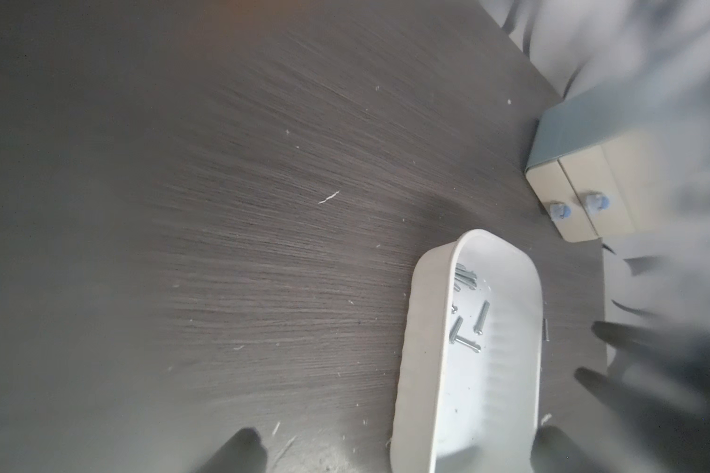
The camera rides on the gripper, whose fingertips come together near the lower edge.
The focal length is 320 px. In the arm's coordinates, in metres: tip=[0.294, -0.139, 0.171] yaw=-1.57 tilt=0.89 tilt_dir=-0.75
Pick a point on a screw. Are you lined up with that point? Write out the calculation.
Screw: pixel (483, 313)
Where the gripper would land if lowered straight down: (240, 381)
Error right in the image ≈ 0.268 m
Error up in the image ≈ 0.047 m
Image right, in the arm's axes = (cos(yaw), sin(yaw)) = (cos(-1.57), sin(-1.57)) = (0.001, -1.000)
Image up, in the arm's axes = (-sin(yaw), cos(yaw)) = (1.000, 0.001)
Move = error right * image right + error up * image up = 0.268 * (0.001, -1.000) + 0.047 * (1.000, 0.001) = (0.047, -0.268) m
Target = tip + move = (0.294, -0.139) + (0.047, -0.268) = (0.341, -0.407) m
Distance to move = sqrt(0.047^2 + (-0.268)^2) = 0.272 m
Lined up (within 0.02 m)? 0.272 >= 0.02, so no
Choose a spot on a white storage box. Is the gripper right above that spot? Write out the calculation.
White storage box: pixel (467, 395)
Where the gripper would land if lowered straight down: (240, 381)
Error right in the image ≈ 0.242 m
Error up in the image ≈ -0.040 m
Image right, in the arm's axes = (cos(yaw), sin(yaw)) = (cos(-1.57), sin(-1.57)) = (0.001, -1.000)
Image up, in the arm's axes = (-sin(yaw), cos(yaw)) = (1.000, 0.001)
Move = error right * image right + error up * image up = 0.242 * (0.001, -1.000) + (-0.040) * (1.000, 0.001) = (-0.040, -0.242) m
Target = tip + move = (0.294, -0.139) + (-0.040, -0.242) = (0.254, -0.381) m
Distance to move = sqrt((-0.040)^2 + (-0.242)^2) = 0.245 m
Lined up (within 0.02 m)? 0.245 >= 0.02, so no
